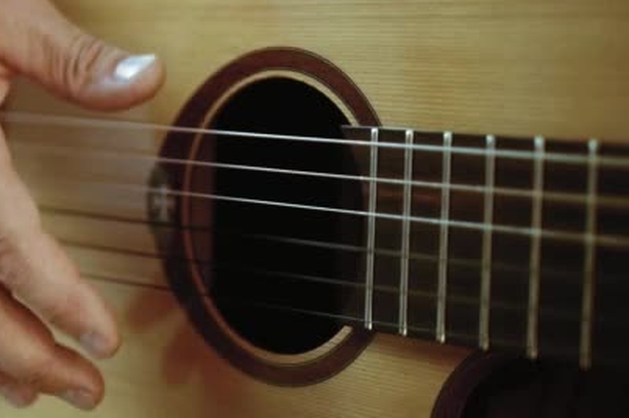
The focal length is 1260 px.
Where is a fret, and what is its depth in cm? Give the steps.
Location: (589, 259)
Opposite edges: (584, 368), (593, 141)
Span in pixels = √((593 - 584)² + (368 - 141)²) = 227 px
Actual span ≈ 5.9 cm
Distance = focal length · actual span / span in pixels = 1260 · 5.9 / 227 = 32.7 cm
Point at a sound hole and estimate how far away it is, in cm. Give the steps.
Location: (275, 236)
Opposite edges: (269, 80), (287, 354)
Span in pixels = √((287 - 269)² + (354 - 80)²) = 275 px
Actual span ≈ 9.3 cm
Distance = focal length · actual span / span in pixels = 1260 · 9.3 / 275 = 42.6 cm
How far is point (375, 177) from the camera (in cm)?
36.0
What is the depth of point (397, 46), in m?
0.366
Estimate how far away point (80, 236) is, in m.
0.446
